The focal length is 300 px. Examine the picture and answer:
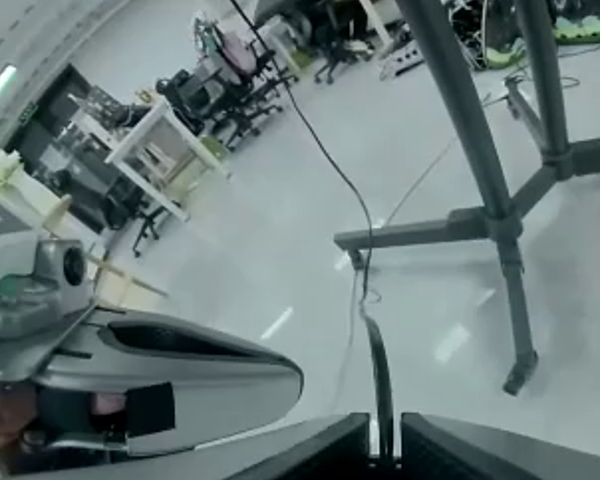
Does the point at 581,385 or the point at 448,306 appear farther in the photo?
the point at 448,306

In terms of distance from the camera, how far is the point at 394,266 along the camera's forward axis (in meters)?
0.744

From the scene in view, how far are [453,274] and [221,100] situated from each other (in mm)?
2774

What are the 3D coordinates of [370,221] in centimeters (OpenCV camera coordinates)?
(21.8, -6.1, 93.5)

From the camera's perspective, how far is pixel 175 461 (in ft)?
0.227

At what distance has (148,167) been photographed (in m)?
3.063

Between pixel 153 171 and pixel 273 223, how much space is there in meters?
2.263

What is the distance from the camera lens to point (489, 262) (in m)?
0.561

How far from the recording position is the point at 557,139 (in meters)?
0.431

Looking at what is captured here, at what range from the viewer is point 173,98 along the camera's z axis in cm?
350.5

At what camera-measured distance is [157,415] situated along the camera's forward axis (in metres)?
0.094

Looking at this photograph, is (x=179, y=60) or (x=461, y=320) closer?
(x=461, y=320)

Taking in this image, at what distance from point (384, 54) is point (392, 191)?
4.271 feet

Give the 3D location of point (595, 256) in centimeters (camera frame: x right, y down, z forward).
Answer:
(55.7, 2.2, 40.0)

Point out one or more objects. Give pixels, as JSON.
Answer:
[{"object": "black cable", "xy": [376, 350]}]

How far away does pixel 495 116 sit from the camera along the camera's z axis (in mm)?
874

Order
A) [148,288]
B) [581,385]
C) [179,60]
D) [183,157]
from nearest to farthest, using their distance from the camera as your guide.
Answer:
1. [581,385]
2. [148,288]
3. [183,157]
4. [179,60]

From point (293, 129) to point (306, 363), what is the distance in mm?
1884
